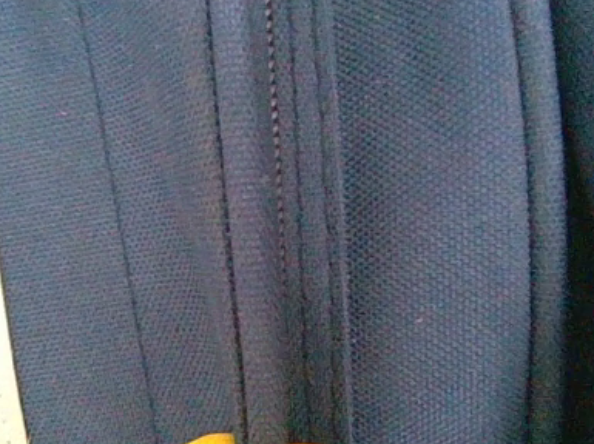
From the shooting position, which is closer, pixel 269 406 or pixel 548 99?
pixel 269 406

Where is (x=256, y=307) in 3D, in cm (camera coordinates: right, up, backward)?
(-0.5, -1.1, -7.8)

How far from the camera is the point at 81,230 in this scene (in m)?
0.107

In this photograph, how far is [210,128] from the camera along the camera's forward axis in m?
0.083

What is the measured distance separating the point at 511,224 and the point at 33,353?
0.281 ft

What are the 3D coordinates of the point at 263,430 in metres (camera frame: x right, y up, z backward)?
(-0.004, -0.027, -0.077)

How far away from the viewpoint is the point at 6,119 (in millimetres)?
107

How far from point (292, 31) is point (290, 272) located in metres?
0.033

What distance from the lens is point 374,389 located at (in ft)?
0.321

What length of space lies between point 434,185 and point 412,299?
1.8 cm

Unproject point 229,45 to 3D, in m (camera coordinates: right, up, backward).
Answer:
(-0.009, 0.022, -0.078)

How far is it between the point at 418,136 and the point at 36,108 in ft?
0.220

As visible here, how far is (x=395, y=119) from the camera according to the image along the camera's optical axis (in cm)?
9.7

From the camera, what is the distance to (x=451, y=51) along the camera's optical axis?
97 millimetres

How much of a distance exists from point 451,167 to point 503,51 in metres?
0.020

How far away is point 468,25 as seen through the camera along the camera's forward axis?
97 millimetres

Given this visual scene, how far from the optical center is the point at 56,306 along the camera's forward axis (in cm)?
10.7

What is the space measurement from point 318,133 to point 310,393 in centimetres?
3.9

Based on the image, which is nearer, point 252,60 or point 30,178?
point 252,60

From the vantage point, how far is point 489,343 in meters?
0.098

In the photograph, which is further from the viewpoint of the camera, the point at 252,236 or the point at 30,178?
the point at 30,178
